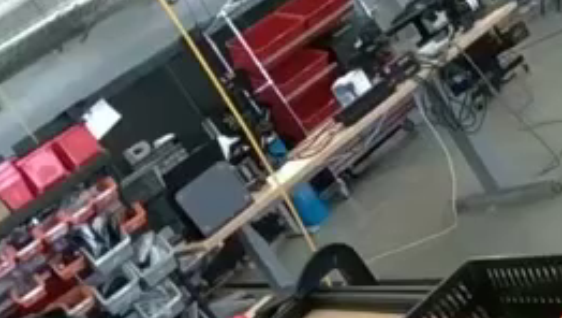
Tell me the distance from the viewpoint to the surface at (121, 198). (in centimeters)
247.8 centimeters
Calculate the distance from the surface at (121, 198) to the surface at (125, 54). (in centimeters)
222.3 centimeters
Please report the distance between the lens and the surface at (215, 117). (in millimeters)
4574 millimeters
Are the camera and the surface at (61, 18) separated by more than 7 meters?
nope
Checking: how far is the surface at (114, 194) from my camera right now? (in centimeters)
245.2 centimeters
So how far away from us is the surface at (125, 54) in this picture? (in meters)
4.508 meters
